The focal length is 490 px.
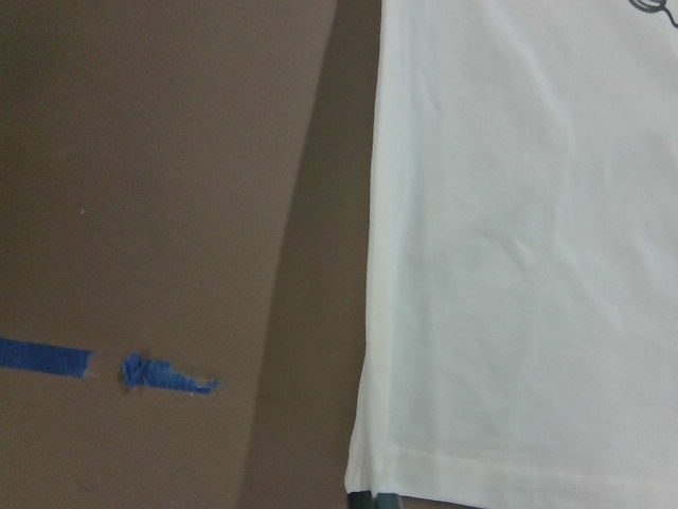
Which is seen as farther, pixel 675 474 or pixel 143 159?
pixel 675 474

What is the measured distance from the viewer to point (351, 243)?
0.216 metres

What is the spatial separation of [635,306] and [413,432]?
0.135 meters

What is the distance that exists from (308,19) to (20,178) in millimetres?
134

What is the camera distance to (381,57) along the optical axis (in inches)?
8.90

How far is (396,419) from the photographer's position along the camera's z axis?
21.7 centimetres

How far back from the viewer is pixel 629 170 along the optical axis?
0.844 feet

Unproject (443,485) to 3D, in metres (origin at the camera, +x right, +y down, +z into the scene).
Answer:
(0.046, 0.101, 0.219)

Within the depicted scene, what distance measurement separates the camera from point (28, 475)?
17.7 cm

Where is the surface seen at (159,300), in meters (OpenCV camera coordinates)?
(-0.071, 0.017, 0.193)

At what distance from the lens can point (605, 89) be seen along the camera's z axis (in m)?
0.256

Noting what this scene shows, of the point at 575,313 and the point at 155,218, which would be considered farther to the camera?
the point at 575,313

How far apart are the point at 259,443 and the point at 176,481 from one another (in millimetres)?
34

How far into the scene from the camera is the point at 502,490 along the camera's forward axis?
8.93 inches

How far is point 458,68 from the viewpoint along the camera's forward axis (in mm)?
236

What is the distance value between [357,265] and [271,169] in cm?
5.6

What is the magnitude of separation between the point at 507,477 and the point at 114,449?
6.73 inches

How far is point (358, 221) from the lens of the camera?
21.8 cm

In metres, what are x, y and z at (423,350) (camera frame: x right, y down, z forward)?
(0.038, 0.042, 0.222)

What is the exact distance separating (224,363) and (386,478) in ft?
0.276

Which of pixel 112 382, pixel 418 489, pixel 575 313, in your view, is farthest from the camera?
pixel 575 313

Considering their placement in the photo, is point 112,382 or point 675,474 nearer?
point 112,382

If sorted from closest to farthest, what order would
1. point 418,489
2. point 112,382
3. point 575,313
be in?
point 112,382 → point 418,489 → point 575,313
